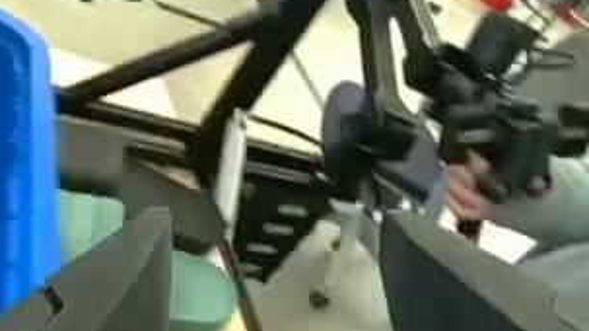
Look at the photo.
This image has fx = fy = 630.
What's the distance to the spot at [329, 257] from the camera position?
226.1 centimeters
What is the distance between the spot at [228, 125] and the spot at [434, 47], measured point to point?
25.6 centimeters
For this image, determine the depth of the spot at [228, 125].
73.8 centimeters
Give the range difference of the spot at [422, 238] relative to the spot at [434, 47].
-65.2 centimeters
